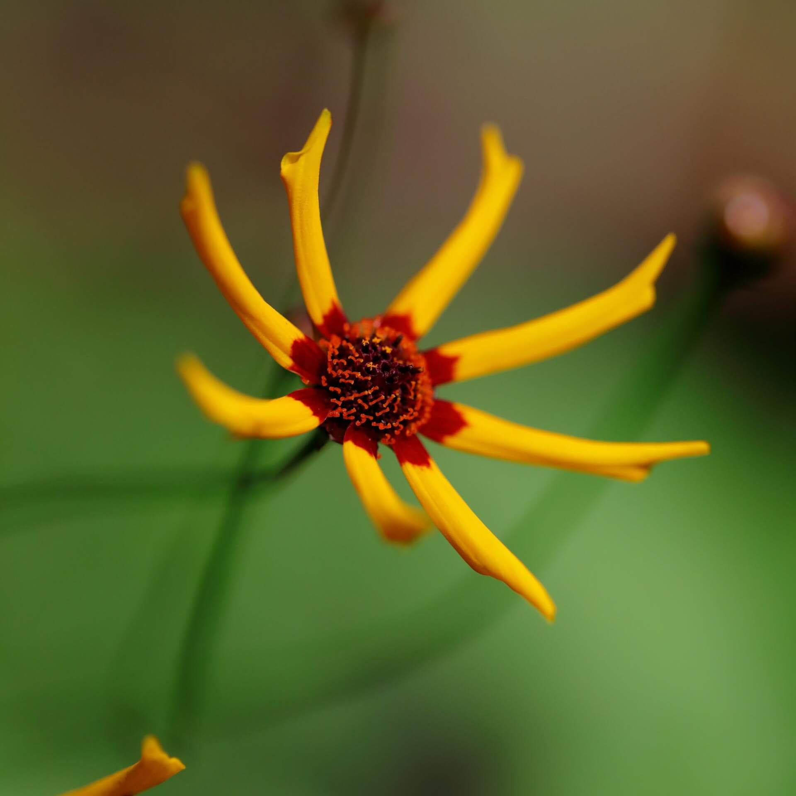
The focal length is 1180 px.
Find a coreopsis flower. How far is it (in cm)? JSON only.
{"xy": [401, 373], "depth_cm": 6.7}
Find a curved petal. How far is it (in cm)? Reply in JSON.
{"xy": [549, 443], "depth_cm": 6.7}
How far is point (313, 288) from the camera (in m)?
0.064
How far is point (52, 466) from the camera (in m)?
0.088
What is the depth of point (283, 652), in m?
0.087
